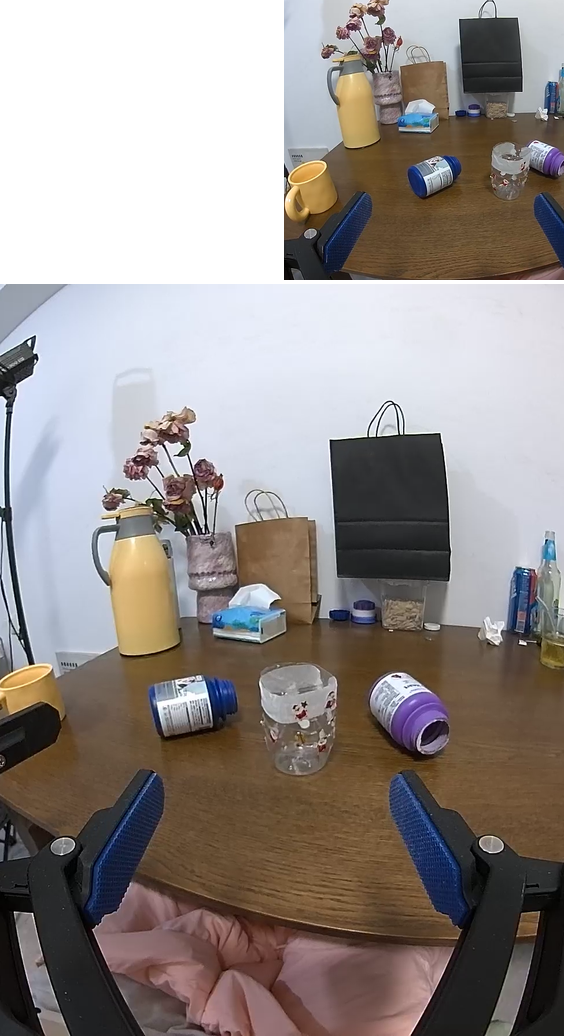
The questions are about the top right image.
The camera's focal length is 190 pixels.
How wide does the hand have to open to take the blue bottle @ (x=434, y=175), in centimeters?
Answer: ~6.3cm.
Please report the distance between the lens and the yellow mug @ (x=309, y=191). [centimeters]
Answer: ~27.1cm.
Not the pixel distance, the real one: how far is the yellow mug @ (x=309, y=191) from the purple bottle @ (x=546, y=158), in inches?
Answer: ~18.7in.
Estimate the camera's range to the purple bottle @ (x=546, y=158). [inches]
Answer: ~14.5in.
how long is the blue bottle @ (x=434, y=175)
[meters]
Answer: ~0.107m.
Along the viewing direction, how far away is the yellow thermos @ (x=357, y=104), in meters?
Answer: ~0.552m.
